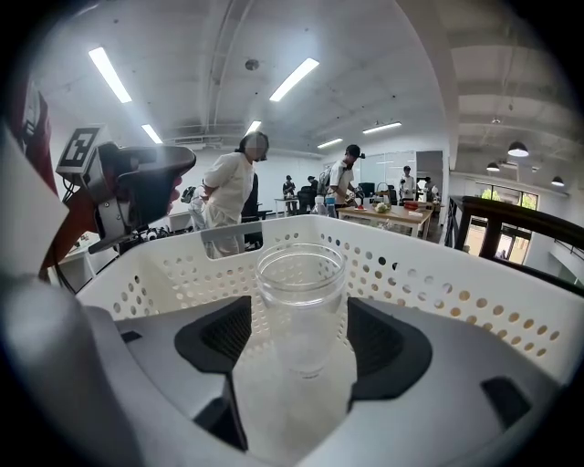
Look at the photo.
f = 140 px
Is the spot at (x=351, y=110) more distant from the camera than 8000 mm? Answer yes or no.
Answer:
No
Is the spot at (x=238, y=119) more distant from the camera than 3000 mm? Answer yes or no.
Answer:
Yes
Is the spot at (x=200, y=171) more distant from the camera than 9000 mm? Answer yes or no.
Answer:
No
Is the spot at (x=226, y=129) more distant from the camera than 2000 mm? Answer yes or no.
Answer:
Yes
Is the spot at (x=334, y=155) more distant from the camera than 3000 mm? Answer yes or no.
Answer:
Yes
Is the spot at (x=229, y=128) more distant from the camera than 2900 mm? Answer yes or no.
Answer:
Yes
